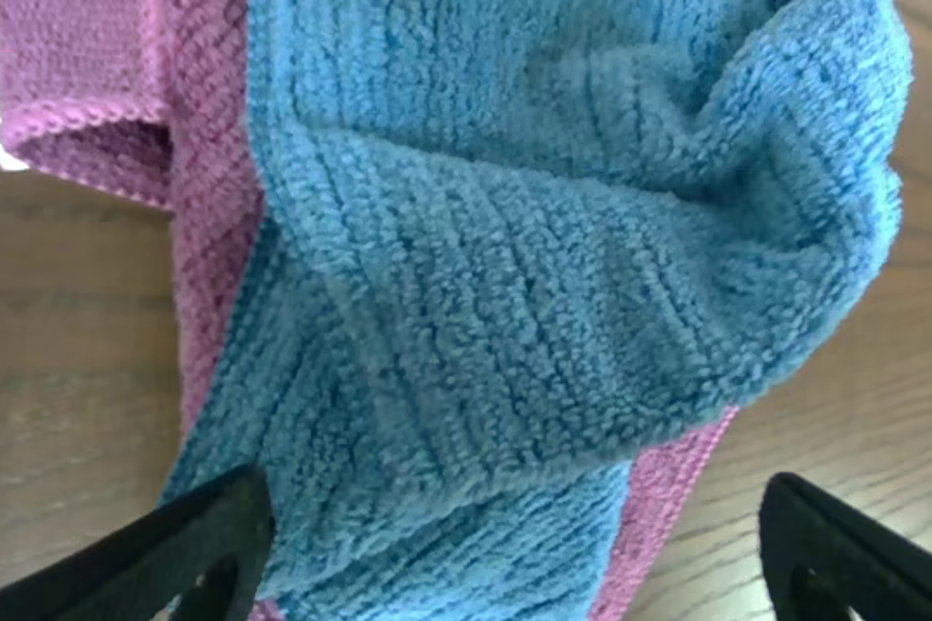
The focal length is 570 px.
[request] How much more forward travel do the fingers need to be level with the ribbed blue cloth at (578, 228)? I need it in mm. Just the number.
[reply] 20
[request] Estimate the left/right move needed to align the gripper with the ribbed blue cloth at (578, 228). I need it in mm. Just the number. Positive means right.
[reply] 12
[request] How much do I need to move up or down, in my own frame, to center the gripper on the ribbed blue cloth at (578, 228)? I need it in mm. Just the number. Count down as positive.
[reply] -44
